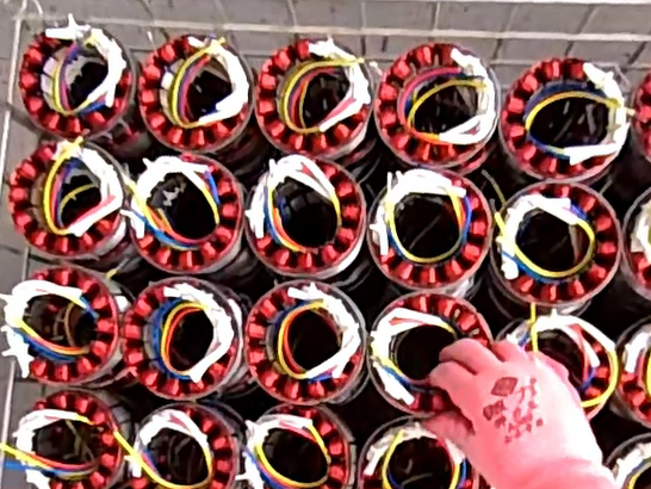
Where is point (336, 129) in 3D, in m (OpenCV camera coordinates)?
(0.008, -0.082, 0.550)

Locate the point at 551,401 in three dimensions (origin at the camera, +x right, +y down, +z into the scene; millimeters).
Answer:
(140, 98, 461)

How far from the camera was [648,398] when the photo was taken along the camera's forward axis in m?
0.55

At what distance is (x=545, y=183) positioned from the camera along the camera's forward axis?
1.771 feet

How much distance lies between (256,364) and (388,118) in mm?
202

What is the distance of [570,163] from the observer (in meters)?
0.54

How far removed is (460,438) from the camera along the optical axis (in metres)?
0.49

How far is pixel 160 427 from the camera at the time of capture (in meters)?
0.56

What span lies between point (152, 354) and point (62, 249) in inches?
4.01

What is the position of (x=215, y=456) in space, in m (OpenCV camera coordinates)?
(-0.085, 0.163, 0.559)

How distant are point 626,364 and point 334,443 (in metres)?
0.23

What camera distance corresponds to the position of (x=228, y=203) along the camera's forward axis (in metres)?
0.55

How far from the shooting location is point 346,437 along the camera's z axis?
0.56 metres

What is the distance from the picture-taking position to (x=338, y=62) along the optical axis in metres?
0.55

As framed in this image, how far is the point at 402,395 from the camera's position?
51.6 cm

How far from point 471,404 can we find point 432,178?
0.16 m

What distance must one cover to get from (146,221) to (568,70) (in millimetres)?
323
